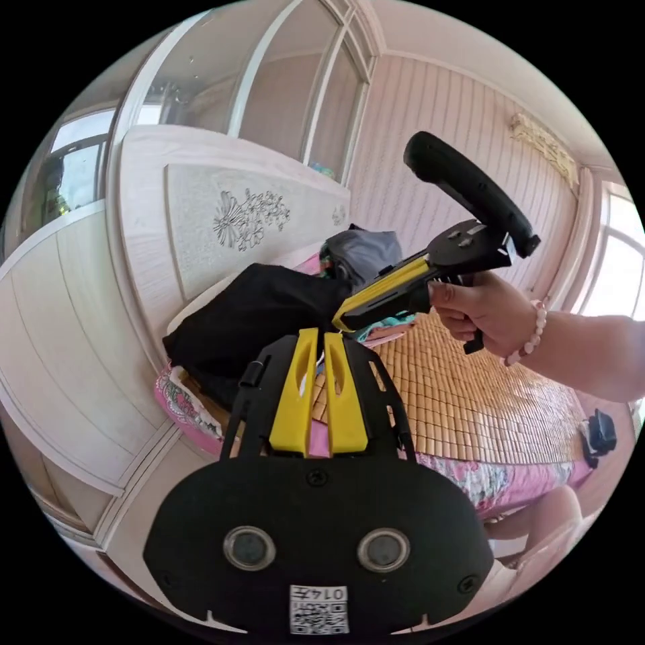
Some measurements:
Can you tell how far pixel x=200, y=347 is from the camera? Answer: 12.4 in.
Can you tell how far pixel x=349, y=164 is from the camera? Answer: 64.3 in.
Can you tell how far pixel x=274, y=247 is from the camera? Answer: 33.5 in.
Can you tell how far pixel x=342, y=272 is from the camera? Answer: 20.3 in.
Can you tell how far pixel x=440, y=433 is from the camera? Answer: 16.2 in.
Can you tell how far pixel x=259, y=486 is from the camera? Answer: 1.7 in.
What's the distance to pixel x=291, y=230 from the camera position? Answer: 37.1 in.
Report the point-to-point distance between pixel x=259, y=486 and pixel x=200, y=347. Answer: 13.8 in.
